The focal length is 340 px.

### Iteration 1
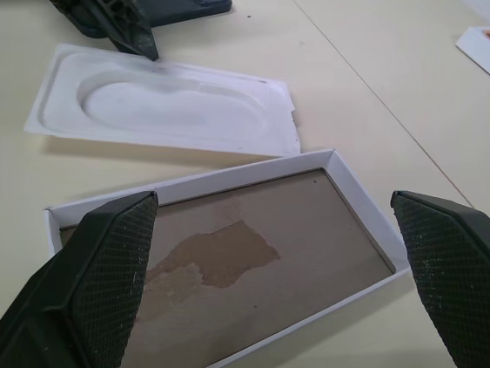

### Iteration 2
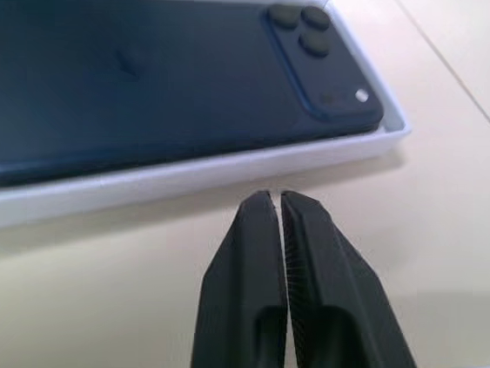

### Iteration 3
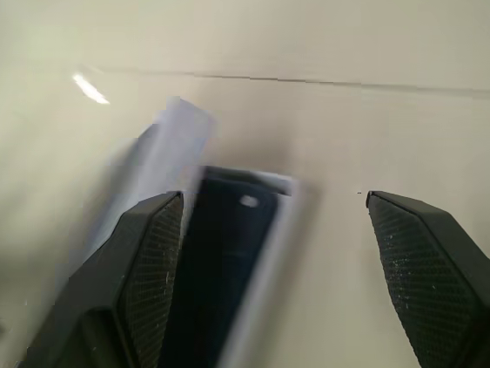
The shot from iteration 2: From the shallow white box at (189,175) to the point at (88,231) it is 40 millimetres.
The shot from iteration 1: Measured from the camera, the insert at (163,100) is 251 millimetres away.
